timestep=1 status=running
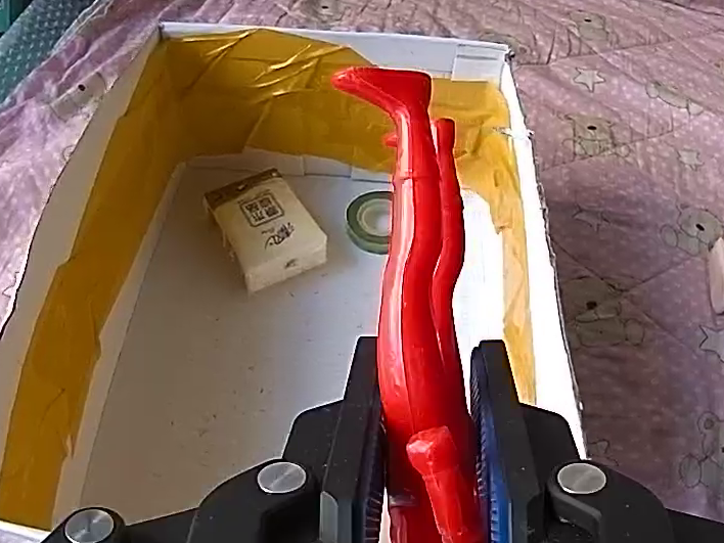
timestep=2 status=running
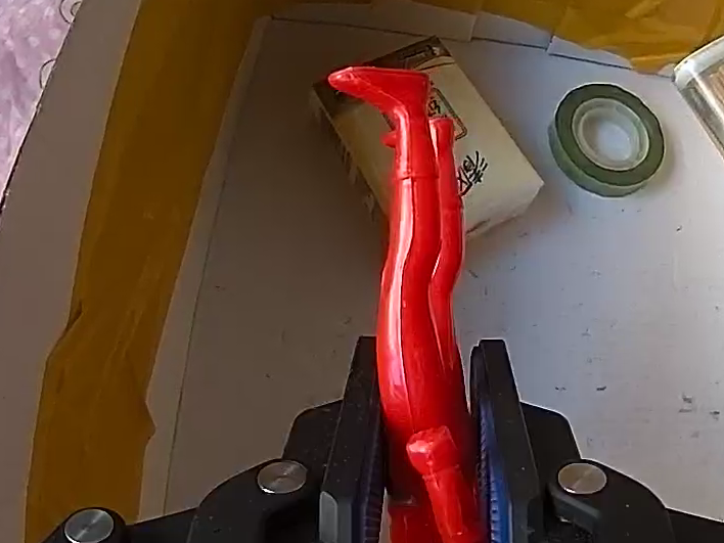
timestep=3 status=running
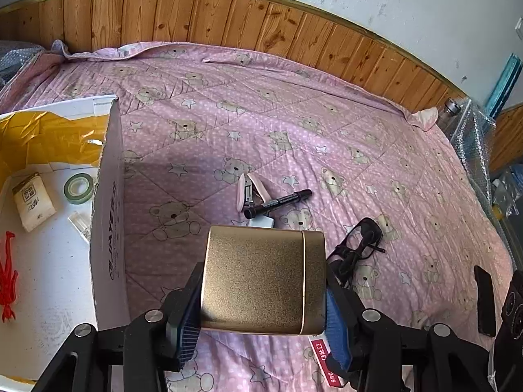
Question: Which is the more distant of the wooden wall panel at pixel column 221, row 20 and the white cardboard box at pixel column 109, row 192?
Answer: the wooden wall panel

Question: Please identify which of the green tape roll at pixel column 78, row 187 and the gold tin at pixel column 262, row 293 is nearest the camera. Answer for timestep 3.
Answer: the gold tin

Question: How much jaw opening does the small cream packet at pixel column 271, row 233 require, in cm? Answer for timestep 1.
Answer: ~5.4 centimetres

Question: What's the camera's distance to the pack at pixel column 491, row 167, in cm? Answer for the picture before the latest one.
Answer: ~21.8 centimetres

